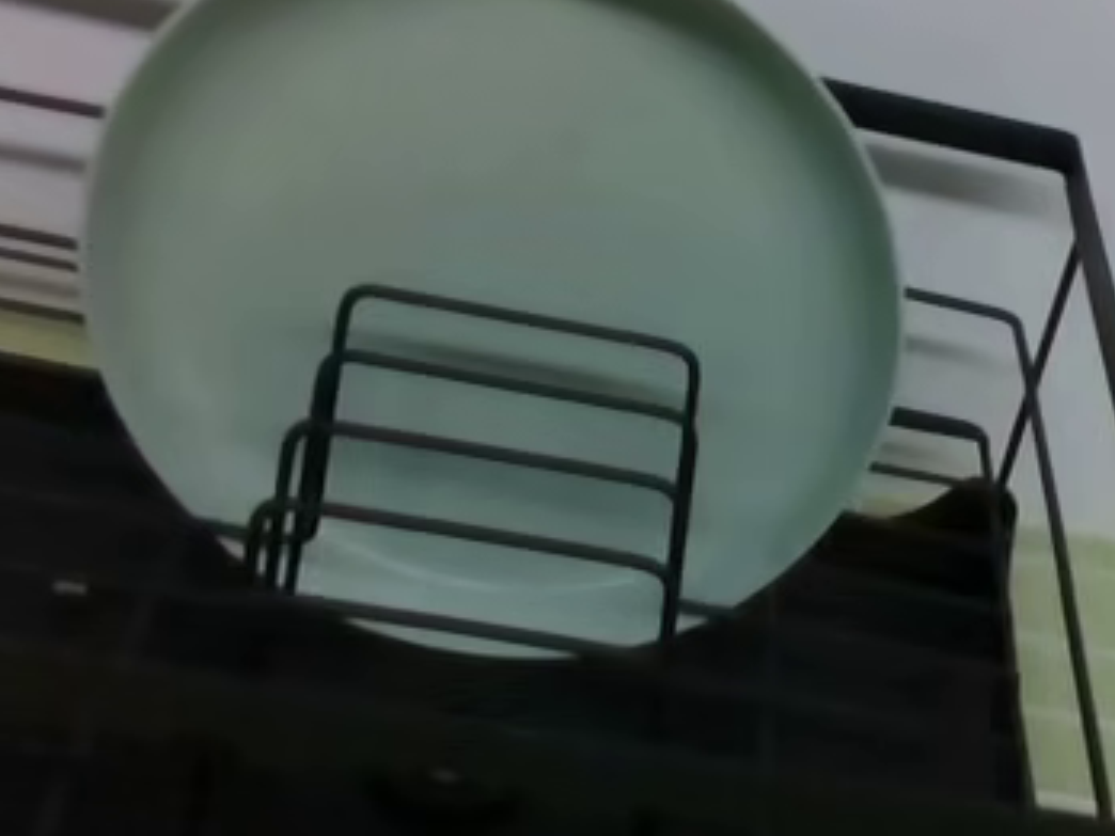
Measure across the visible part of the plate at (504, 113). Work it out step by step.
True span ≈ 20.7 cm
Opposite edges: (89, 222), (897, 318)
Span in the image = √((897 − 89)² + (318 − 222)²) = 814 px
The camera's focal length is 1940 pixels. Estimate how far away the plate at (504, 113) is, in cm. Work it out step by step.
Distance = focal length × true span / span in the image = 1940 × 20.7 / 814 = 49.3 cm
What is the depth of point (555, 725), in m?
0.537
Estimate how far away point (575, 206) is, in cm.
52.1
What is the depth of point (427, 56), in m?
0.499
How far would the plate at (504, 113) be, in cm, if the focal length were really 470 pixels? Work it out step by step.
Distance = focal length × true span / span in the image = 470 × 20.7 / 814 = 12.0 cm
